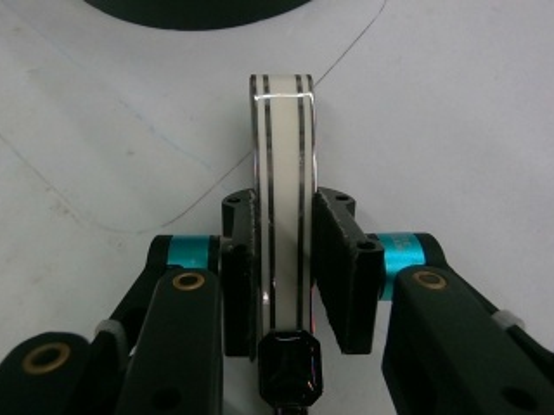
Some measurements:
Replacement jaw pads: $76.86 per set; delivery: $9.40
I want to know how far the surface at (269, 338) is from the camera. 3.3 in.
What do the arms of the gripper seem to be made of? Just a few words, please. Black plastic, by the look of it
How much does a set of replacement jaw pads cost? A set of replacement jaw pads costs $76.86.
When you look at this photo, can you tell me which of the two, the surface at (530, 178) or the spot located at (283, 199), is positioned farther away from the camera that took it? The surface at (530, 178).
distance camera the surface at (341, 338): 3.1 in.
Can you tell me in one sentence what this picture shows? A two-jawed gripper is holding a slim, cream-coloured striped object with a glossy black end above a pale surface.
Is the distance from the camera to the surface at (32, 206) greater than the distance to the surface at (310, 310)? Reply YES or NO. YES.
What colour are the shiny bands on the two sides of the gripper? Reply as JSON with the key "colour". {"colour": "turquoise blue"}
